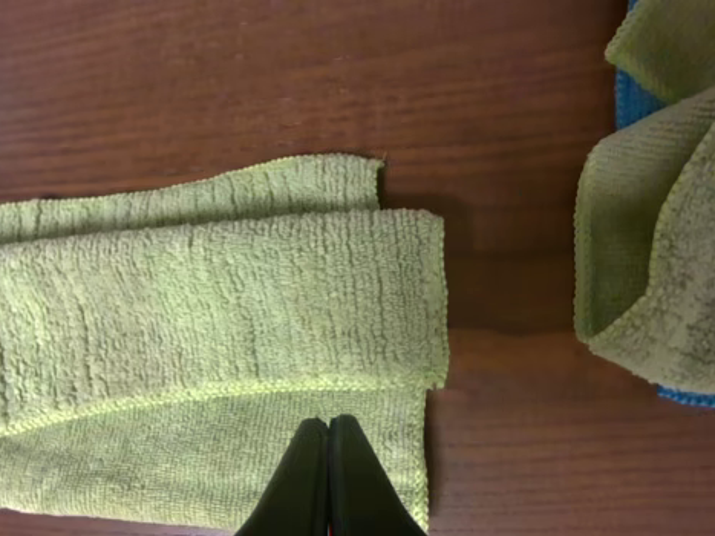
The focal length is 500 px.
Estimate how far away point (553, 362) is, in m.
0.161
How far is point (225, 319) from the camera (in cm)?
18.0
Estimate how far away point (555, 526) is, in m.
0.154
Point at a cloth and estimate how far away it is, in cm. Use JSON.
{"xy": [97, 345], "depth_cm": 19.1}
